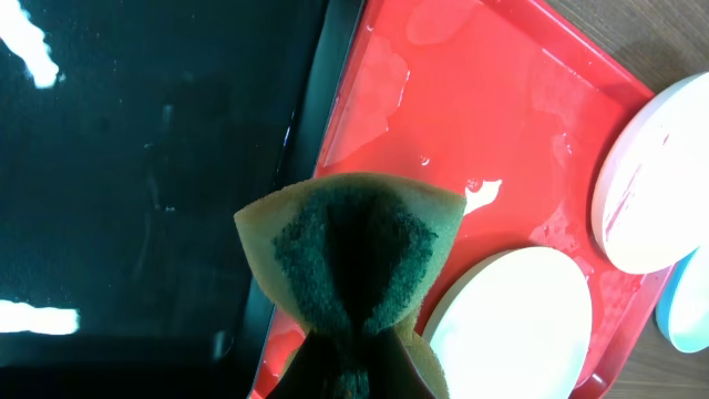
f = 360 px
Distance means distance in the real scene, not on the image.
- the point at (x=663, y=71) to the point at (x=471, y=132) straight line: 20.8cm.
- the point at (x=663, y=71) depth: 30.7cm.
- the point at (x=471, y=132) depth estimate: 24.3cm.
